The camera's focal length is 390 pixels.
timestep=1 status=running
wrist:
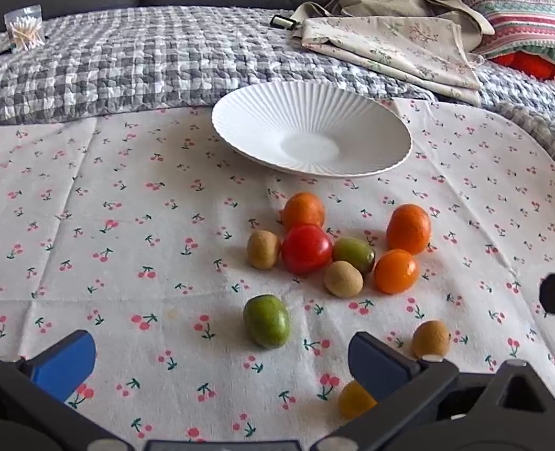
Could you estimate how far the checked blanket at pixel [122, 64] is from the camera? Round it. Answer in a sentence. As far as I can tell, the checked blanket at pixel [122, 64] is 0.47 m from the camera.
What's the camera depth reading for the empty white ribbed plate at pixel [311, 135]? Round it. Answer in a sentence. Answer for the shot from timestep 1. The picture puts the empty white ribbed plate at pixel [311, 135] at a depth of 0.45 m.
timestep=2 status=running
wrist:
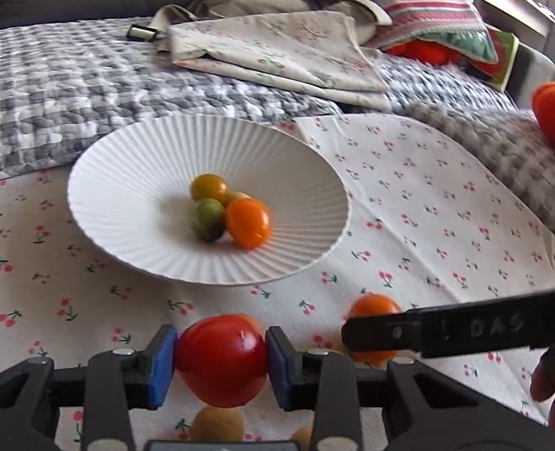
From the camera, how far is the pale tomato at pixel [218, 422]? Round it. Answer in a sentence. The pale tomato at pixel [218, 422] sits 0.17 m from the camera.
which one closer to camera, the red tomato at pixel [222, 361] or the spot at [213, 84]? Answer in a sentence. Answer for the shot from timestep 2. Between the red tomato at pixel [222, 361] and the spot at [213, 84], the one that comes first in depth is the red tomato at pixel [222, 361].
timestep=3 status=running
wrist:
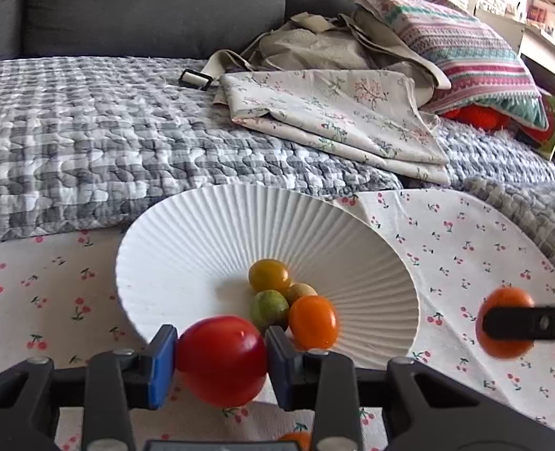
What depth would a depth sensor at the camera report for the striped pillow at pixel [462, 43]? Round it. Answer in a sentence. In this image, the depth of the striped pillow at pixel [462, 43] is roughly 0.64 m.
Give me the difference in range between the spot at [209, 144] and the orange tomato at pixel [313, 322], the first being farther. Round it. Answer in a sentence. Seen from the camera, the spot at [209, 144] lies further off than the orange tomato at pixel [313, 322] by about 0.15 m.
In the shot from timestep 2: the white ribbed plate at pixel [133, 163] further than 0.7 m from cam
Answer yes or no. no
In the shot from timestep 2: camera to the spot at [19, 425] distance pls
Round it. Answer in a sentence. In camera coordinates, the spot at [19, 425] has a depth of 0.05 m.
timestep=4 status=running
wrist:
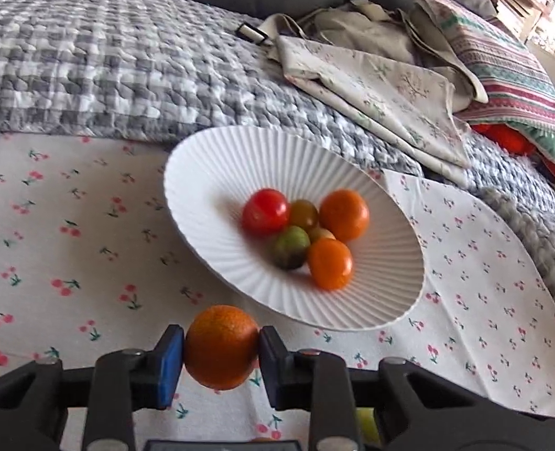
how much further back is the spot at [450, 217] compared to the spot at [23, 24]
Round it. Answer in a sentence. The spot at [450, 217] is farther from the camera than the spot at [23, 24] by 0.15 m.
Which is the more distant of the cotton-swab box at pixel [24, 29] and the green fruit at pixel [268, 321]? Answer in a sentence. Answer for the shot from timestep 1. For the cotton-swab box at pixel [24, 29] versus the green fruit at pixel [268, 321], the deeper object is the cotton-swab box.
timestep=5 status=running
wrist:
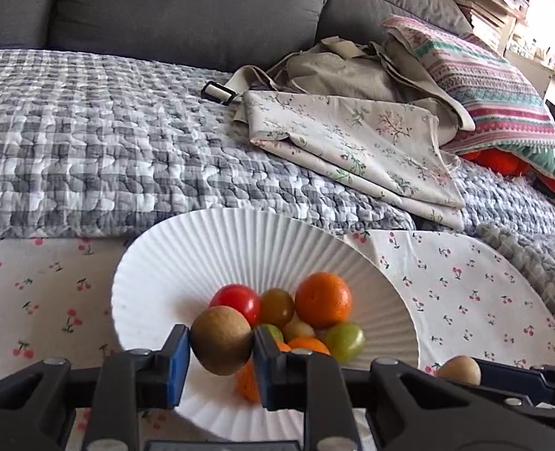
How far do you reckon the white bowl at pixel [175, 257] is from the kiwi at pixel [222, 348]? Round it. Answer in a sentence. The distance from the white bowl at pixel [175, 257] to the kiwi at pixel [222, 348] is 0.16 m.
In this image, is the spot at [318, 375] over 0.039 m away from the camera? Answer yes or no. yes
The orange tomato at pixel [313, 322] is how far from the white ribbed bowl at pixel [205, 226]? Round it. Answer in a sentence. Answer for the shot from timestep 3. The segment joining the white ribbed bowl at pixel [205, 226] and the orange tomato at pixel [313, 322] has a length of 0.13 m.
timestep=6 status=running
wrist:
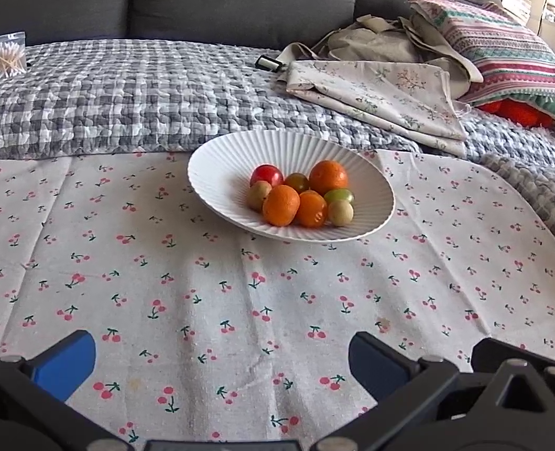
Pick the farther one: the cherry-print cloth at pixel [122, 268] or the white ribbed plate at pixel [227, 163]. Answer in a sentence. Comparing how far the cherry-print cloth at pixel [122, 268] and the white ribbed plate at pixel [227, 163] are from the camera, the farther is the white ribbed plate.
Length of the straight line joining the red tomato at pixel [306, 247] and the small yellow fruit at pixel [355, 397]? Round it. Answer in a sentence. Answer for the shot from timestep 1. distance from the red tomato at pixel [306, 247] to the small yellow fruit at pixel [355, 397] is roughly 0.12 m
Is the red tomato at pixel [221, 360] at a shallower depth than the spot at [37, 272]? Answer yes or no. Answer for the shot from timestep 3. yes
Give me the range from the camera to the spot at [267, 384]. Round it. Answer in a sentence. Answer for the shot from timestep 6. The range from the camera to the spot at [267, 384] is 0.25 m.
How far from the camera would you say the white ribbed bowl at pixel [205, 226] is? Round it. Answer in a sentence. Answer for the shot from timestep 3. The white ribbed bowl at pixel [205, 226] sits 0.31 m from the camera.
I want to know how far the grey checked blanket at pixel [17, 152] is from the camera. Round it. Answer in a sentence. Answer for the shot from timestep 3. In camera coordinates, the grey checked blanket at pixel [17, 152] has a depth of 0.30 m.
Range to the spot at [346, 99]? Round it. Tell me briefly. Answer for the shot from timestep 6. The scene depth at the spot at [346, 99] is 0.56 m.
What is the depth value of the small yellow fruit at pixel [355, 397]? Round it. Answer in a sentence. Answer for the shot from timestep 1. Relative to the camera, the small yellow fruit at pixel [355, 397] sits at a depth of 0.21 m.
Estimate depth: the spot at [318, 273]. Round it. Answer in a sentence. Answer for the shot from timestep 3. The estimated depth of the spot at [318, 273] from the camera is 0.32 m.
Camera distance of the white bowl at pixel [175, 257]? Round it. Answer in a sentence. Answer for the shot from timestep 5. Looking through the camera, the white bowl at pixel [175, 257] is about 0.28 m away.
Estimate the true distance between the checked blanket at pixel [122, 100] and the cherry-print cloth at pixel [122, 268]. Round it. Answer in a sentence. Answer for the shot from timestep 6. Measured point to point, the checked blanket at pixel [122, 100] and the cherry-print cloth at pixel [122, 268] are 0.27 m apart.
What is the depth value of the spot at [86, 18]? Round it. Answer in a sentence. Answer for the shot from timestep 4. The camera is separated from the spot at [86, 18] by 0.38 m.
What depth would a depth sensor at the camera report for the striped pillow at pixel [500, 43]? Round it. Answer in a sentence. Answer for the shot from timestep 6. The striped pillow at pixel [500, 43] appears at a camera distance of 0.68 m.
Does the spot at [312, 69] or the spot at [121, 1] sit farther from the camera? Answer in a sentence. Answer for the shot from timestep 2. Out of the spot at [312, 69] and the spot at [121, 1], the one further from the camera is the spot at [121, 1].
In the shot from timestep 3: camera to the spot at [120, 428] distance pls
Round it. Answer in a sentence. The spot at [120, 428] appears at a camera distance of 0.06 m.
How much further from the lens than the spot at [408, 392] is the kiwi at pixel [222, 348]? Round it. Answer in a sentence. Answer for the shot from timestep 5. The depth of the kiwi at pixel [222, 348] exceeds that of the spot at [408, 392] by 0.05 m.
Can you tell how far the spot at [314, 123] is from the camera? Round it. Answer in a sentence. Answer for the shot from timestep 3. In camera coordinates, the spot at [314, 123] has a depth of 0.44 m.
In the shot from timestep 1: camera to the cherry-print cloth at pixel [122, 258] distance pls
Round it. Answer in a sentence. The cherry-print cloth at pixel [122, 258] lies at roughly 0.29 m from the camera.
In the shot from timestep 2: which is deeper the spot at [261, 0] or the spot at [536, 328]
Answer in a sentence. Between the spot at [536, 328] and the spot at [261, 0], the one that lies farther from the camera is the spot at [261, 0].
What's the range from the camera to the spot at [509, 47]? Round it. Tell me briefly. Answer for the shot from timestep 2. The spot at [509, 47] sits 0.74 m from the camera.
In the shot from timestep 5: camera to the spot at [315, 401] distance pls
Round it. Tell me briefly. The depth of the spot at [315, 401] is 0.08 m.
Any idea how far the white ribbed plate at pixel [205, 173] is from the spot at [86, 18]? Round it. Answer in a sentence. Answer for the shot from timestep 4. The real-world distance between the white ribbed plate at pixel [205, 173] and the spot at [86, 18] is approximately 0.28 m.
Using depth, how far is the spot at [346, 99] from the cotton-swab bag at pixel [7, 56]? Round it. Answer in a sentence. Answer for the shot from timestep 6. In the real scene, the spot at [346, 99] and the cotton-swab bag at pixel [7, 56] are separated by 0.57 m, point to point.
